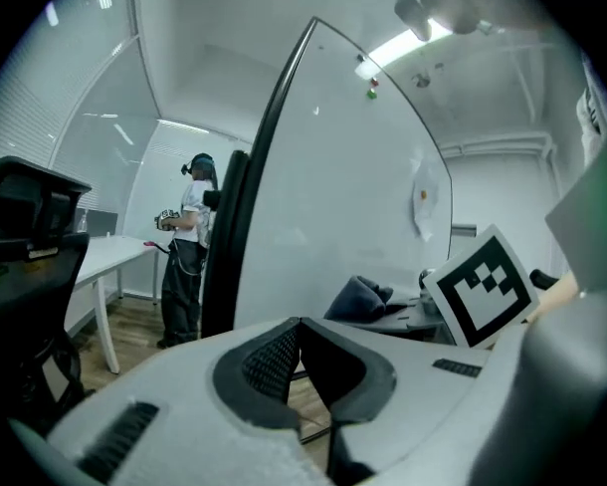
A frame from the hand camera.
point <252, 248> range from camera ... 17 cm
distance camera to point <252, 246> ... 17 cm
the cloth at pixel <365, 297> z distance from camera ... 14 cm
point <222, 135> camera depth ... 168 cm
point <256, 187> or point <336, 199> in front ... Point <256, 187>
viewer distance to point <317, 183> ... 21 cm
